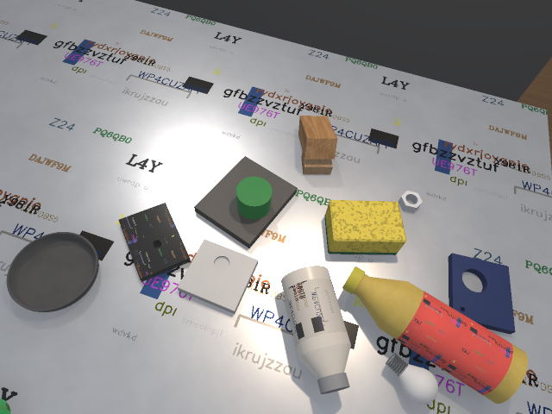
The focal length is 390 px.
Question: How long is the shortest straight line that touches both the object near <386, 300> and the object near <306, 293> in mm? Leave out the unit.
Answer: 11

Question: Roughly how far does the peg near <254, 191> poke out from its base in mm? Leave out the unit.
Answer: 32

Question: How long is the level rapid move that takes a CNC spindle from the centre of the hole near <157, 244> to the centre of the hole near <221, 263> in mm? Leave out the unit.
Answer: 84

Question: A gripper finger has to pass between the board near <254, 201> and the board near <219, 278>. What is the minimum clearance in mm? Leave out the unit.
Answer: 15

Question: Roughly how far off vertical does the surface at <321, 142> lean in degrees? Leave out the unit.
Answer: 25

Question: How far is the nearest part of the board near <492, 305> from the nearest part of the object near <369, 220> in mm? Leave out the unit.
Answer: 67

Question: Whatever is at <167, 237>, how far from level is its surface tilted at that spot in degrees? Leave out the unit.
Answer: 0

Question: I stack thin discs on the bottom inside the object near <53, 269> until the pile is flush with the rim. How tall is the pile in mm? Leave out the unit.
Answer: 13

